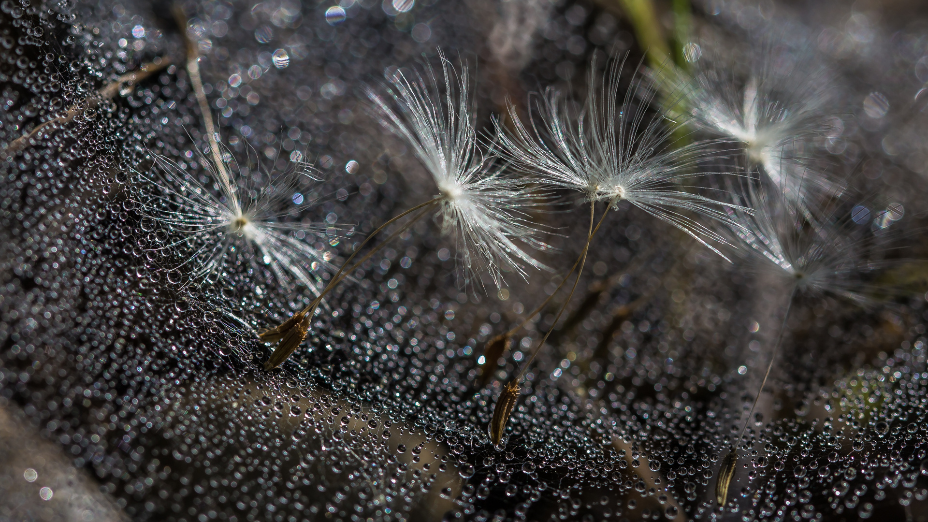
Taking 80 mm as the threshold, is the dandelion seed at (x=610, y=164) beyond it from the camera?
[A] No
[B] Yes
[A]
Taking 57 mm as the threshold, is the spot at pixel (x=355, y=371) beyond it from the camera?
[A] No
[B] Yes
[A]
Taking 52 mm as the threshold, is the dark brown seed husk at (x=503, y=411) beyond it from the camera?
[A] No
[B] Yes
[A]
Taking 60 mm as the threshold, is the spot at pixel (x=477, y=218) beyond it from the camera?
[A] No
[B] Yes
[A]
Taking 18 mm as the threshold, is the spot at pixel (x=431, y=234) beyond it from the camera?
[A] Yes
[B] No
[A]
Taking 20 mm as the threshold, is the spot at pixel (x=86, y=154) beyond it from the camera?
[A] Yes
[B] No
[A]
